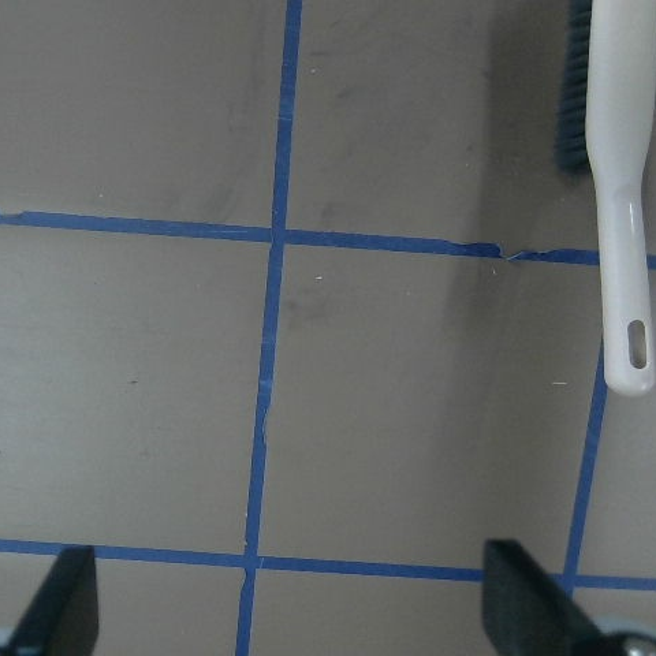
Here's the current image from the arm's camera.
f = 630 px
forward gap from the fingertips along the tool axis to the brush handle at <626, 26>:
22 centimetres
lateral correction for the brush handle at <626, 26>:
21 centimetres right
Cam view up-or-down from the gripper axis for the brush handle at <626, 26>:
up
